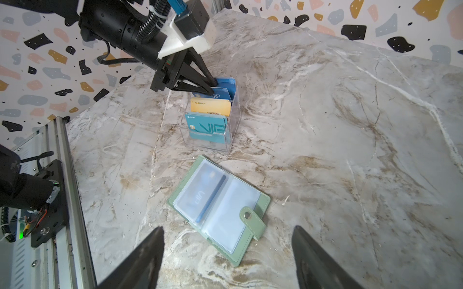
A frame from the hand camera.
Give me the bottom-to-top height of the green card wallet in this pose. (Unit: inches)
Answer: I'd say 1.1 in.
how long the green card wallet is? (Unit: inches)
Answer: It comes to about 6.5 in.
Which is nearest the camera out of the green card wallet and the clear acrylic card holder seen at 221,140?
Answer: Pretty sure it's the green card wallet.
